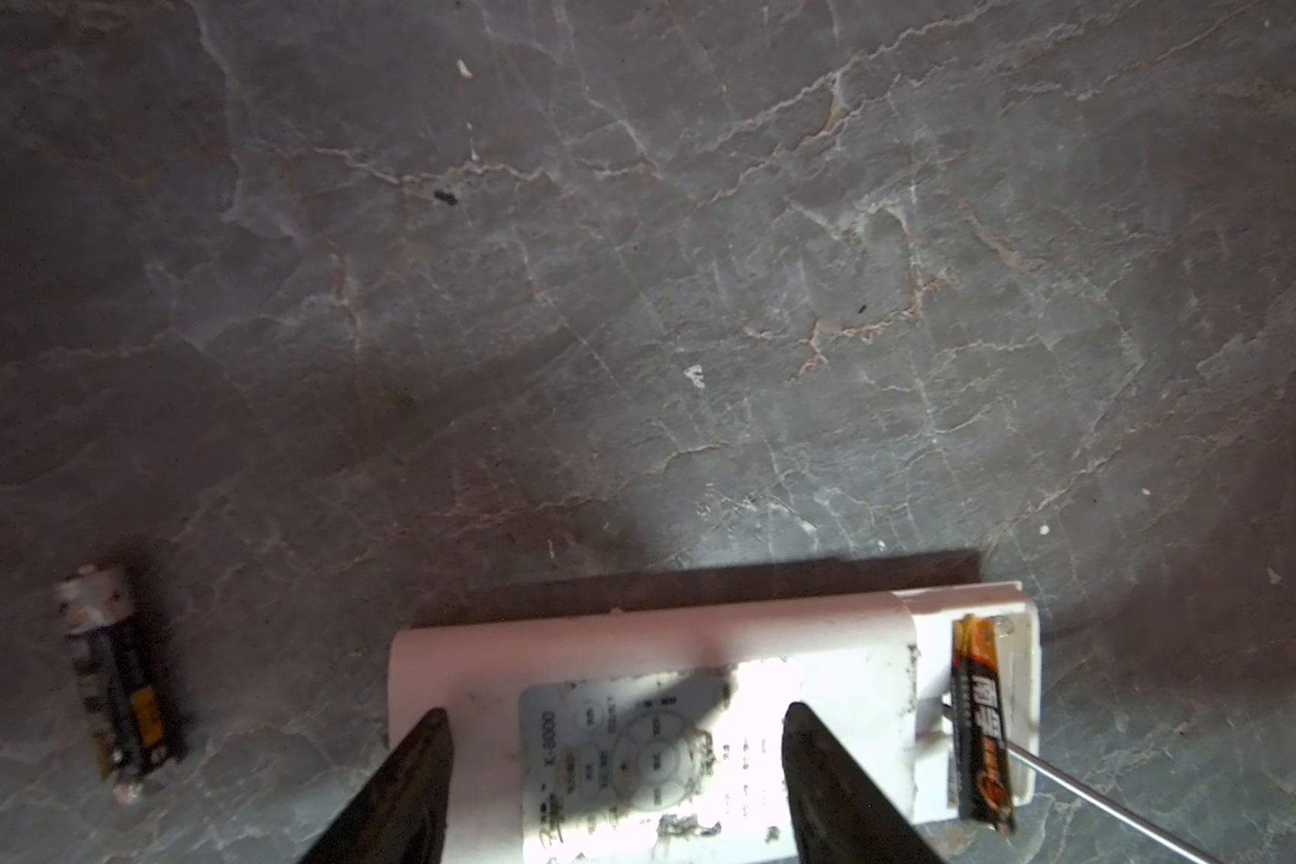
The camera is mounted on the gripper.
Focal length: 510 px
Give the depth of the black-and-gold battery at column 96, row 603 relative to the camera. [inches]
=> roughly 3.7 in
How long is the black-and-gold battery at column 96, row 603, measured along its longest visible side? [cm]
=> roughly 3.9 cm
